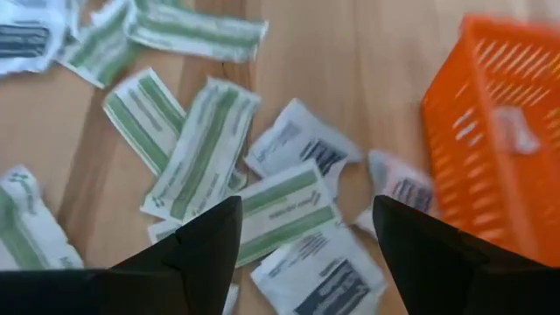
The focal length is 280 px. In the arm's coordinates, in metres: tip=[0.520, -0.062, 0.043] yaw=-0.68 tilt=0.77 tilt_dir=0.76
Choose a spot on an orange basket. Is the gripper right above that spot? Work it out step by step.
Orange basket: pixel (496, 184)
Going straight down, the gripper lands at: (296, 222)
Gap right in the image ≈ 0.074 m
Gap up in the image ≈ 0.009 m
Image right, in the arm's axes = (cos(yaw), sin(yaw)) = (cos(-0.68), sin(-0.68)) = (0.778, -0.629)
Image up, in the arm's axes = (-sin(yaw), cos(yaw)) = (0.629, 0.778)
Move = gap right × image right + gap up × image up = 0.074 × (0.778, -0.629) + 0.009 × (0.629, 0.778) = (0.063, -0.040) m
Goal = tip + move = (0.520, -0.062) + (0.063, -0.040) = (0.583, -0.102) m
Distance to move = √(0.063² + (-0.040)²) = 0.075 m
Lined up (within 0.02 m)? 0.075 ≥ 0.02, so no
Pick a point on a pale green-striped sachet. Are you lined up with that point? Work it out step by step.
Pale green-striped sachet: pixel (189, 188)
Going straight down, the gripper lands at: (296, 222)
Gap right in the image ≈ -0.055 m
Gap up in the image ≈ 0.015 m
Image right, in the arm's axes = (cos(yaw), sin(yaw)) = (cos(-0.68), sin(-0.68)) = (0.778, -0.629)
Image up, in the arm's axes = (-sin(yaw), cos(yaw)) = (0.629, 0.778)
Move = gap right × image right + gap up × image up = -0.055 × (0.778, -0.629) + 0.015 × (0.629, 0.778) = (-0.033, 0.046) m
Goal = tip + move = (0.520, -0.062) + (-0.033, 0.046) = (0.487, -0.016) m
Distance to move = √((-0.033)² + 0.046²) = 0.057 m
Lined up (within 0.02 m)? 0.057 ≥ 0.02, so no
